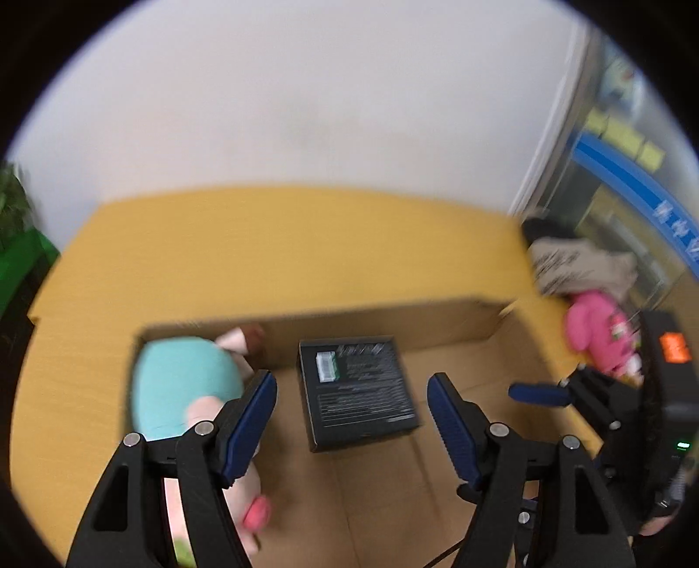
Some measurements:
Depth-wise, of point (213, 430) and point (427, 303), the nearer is point (213, 430).
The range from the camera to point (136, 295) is 31.0 centimeters.
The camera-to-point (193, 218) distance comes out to 46.0 centimeters.
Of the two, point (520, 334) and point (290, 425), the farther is point (520, 334).
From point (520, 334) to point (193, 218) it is 60.5 centimeters.
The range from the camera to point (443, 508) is 19.7 centimeters.
